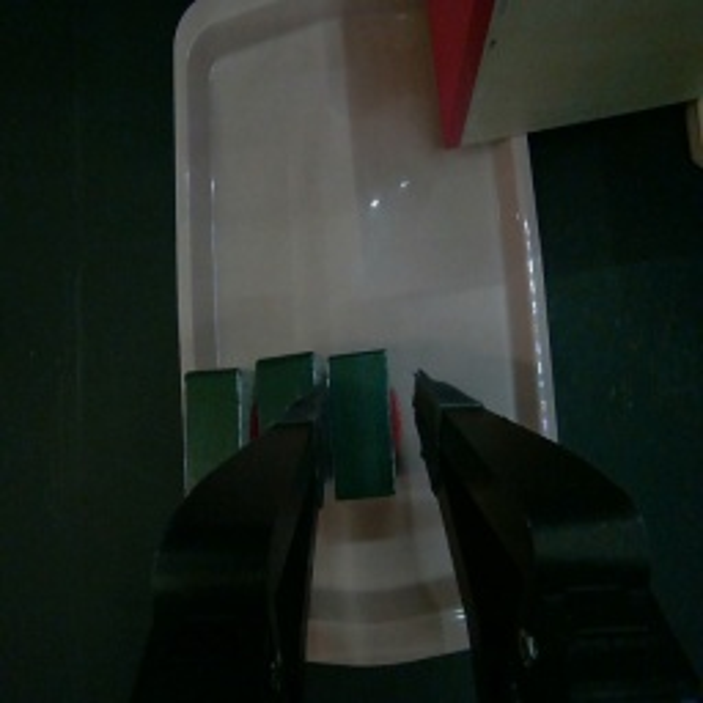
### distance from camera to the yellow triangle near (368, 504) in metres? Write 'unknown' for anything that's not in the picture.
unknown

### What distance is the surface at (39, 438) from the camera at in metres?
0.188 metres.

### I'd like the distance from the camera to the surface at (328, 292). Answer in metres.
0.181 metres.

